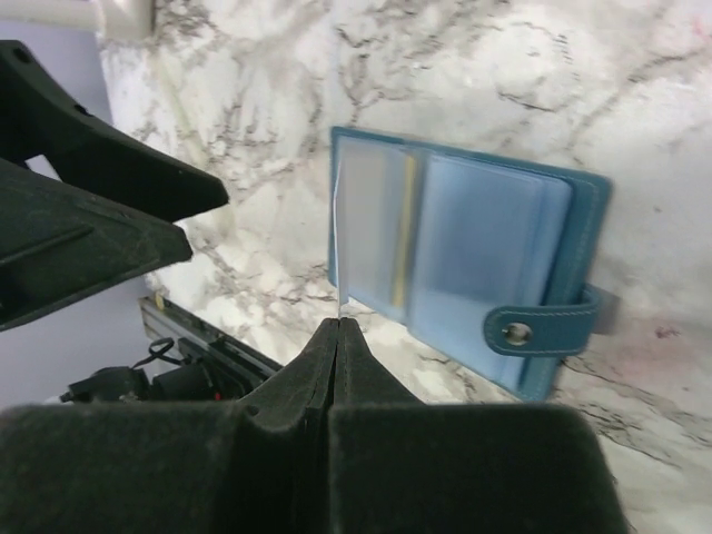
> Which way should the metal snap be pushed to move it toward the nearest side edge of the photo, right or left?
right
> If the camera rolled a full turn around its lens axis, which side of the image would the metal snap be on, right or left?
right
